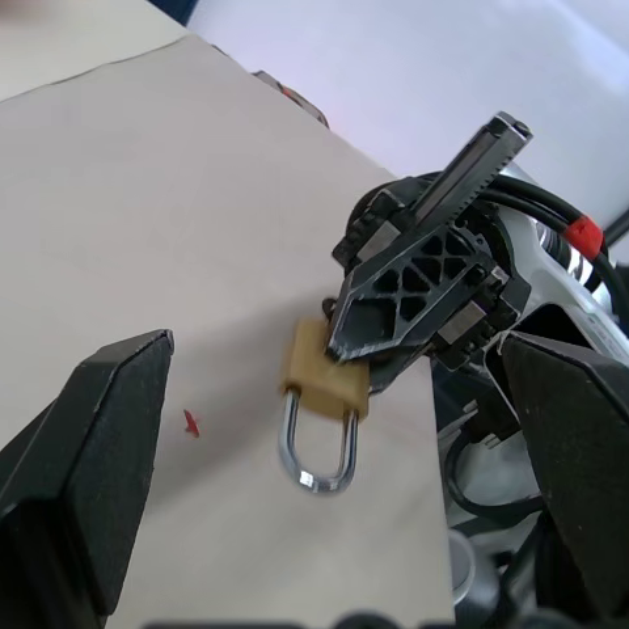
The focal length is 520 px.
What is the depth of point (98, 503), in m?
0.066
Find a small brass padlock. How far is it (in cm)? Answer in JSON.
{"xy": [321, 385], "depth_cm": 12.7}
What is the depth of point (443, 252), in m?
0.163
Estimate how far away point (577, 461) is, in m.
0.078
